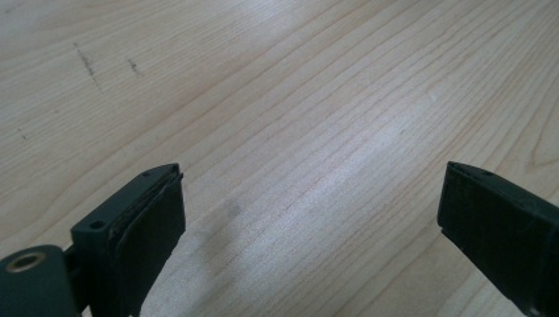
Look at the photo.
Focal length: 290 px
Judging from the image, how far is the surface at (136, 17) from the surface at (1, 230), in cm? 13.1 centimeters
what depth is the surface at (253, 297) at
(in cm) 11.0 centimeters
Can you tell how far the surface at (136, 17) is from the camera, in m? 0.173 meters
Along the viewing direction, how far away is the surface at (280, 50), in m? 0.158 meters
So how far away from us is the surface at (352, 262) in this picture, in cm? 11.4 centimeters
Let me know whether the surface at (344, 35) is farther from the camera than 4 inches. yes
